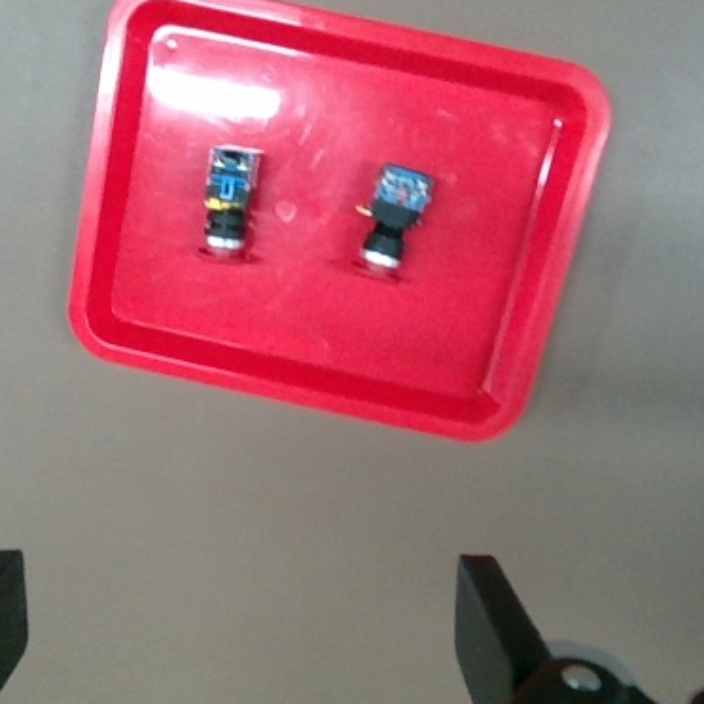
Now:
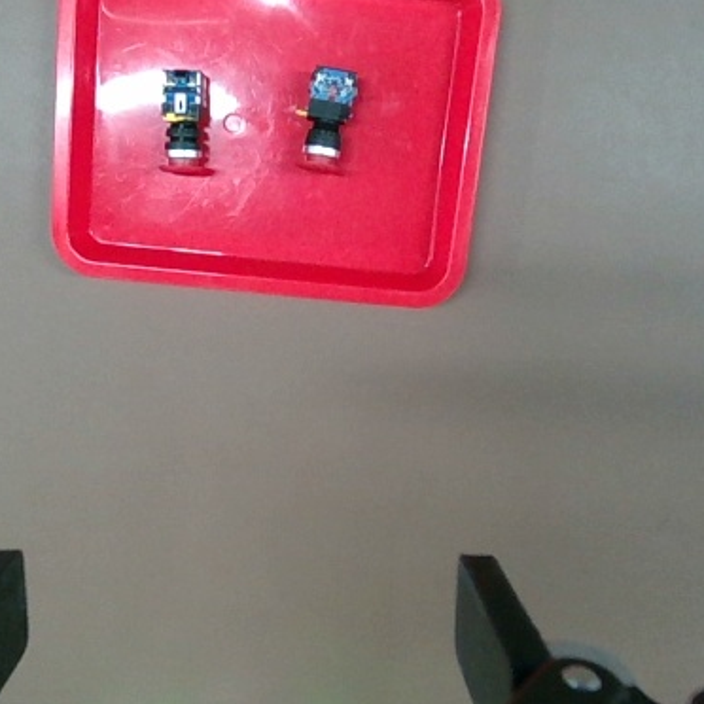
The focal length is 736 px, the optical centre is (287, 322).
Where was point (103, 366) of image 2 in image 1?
[109, 450]
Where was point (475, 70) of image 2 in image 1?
[569, 190]
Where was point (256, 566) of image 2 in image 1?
[250, 677]
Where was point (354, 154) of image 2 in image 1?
[416, 261]
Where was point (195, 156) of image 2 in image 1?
[237, 246]
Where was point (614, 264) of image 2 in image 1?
[693, 415]
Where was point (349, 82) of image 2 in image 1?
[421, 186]
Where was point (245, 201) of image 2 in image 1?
[286, 296]
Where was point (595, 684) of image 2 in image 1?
on the gripper
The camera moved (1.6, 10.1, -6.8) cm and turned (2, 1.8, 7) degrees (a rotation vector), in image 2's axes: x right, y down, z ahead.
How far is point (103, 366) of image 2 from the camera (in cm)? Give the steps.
Same point in image 1: (109, 450)
Lens distortion: small
Without the rotation = (109, 450) rotated by (-2, -1.8, -7) degrees = (102, 500)
Disparity in y = 500 - 366 = 134 px
Pixels from centre = 500 - 322 = 178 px
Depth = (focal length * move down - pixels from centre * move ahead) / disparity = (736 * 10.1 - 178 * (-6.8)) / 134 = (7433.6 - (-1210.4)) / 134 = 8644 / 134 = 64.5 cm
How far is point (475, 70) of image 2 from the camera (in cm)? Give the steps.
Same point in image 1: (569, 190)
Lens distortion: small
Without the rotation = (569, 190) rotated by (-2, -1.8, -7) degrees = (525, 186)
Disparity in y = 186 - 70 = 116 px
Pixels from centre = 186 - 322 = -136 px
Depth = (focal length * move down - pixels from centre * move ahead) / disparity = (736 * 10.1 - (-136) * (-6.8)) / 116 = (7433.6 - 924.8) / 116 = 6508.8 / 116 = 56.1 cm
